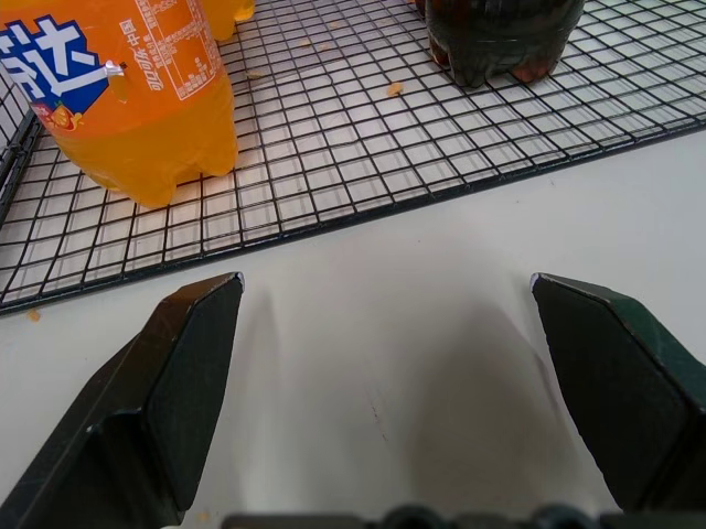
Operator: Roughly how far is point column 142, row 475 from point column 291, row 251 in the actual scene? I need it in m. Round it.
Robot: 0.08
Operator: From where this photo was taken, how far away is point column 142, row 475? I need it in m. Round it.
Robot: 0.06
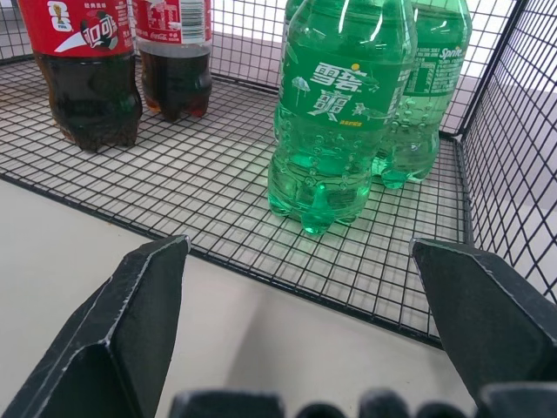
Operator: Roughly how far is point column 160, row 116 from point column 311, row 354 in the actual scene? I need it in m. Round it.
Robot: 0.26
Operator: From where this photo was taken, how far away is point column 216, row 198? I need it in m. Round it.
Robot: 0.22
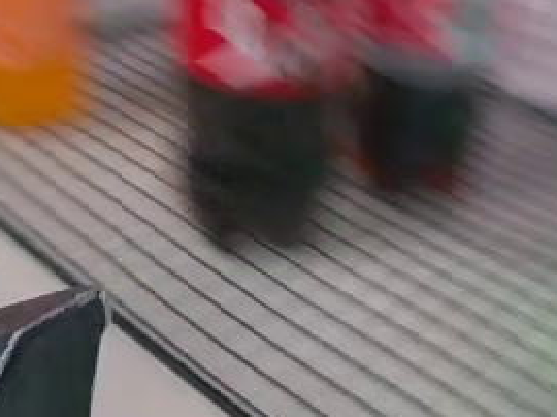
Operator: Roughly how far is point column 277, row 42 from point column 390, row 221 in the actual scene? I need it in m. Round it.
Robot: 0.10
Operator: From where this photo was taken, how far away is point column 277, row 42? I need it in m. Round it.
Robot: 0.26
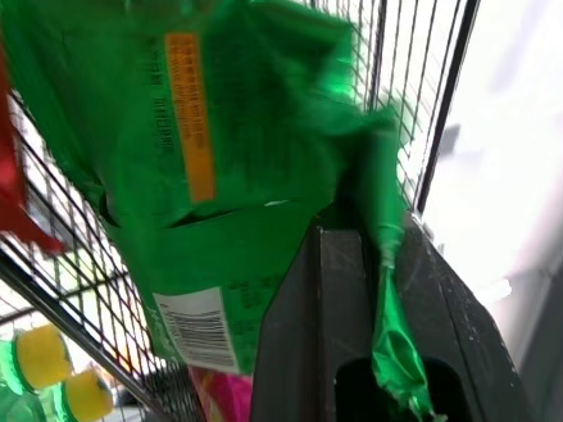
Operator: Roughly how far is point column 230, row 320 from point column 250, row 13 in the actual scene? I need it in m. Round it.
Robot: 0.09
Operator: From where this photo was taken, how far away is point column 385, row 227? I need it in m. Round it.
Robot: 0.07
